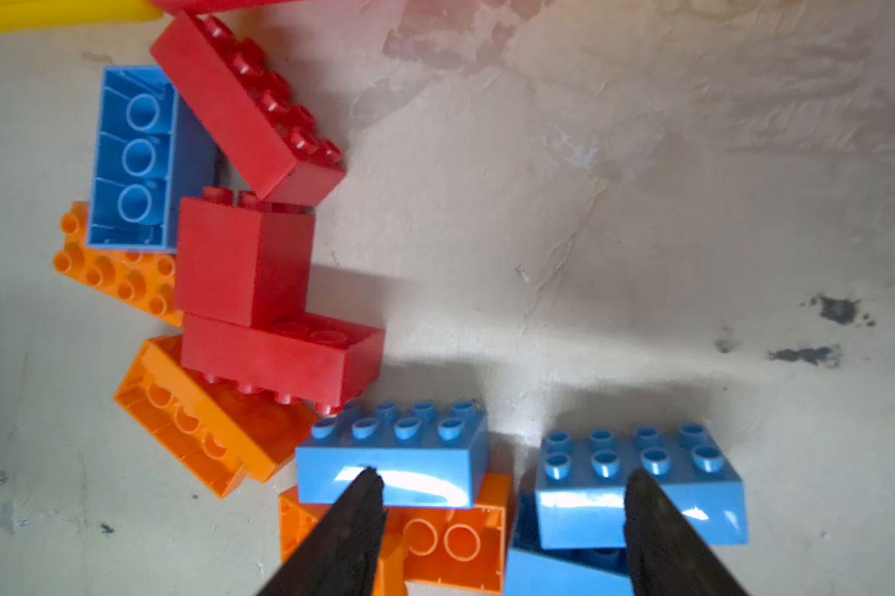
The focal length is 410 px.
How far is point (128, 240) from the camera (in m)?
0.158
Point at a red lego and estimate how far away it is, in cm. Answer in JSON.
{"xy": [237, 96], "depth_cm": 14.1}
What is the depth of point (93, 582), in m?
0.204
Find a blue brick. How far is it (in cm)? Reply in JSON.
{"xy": [427, 450], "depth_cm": 13.9}
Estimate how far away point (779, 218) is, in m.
0.145
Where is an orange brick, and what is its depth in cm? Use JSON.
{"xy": [131, 276], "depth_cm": 17.7}
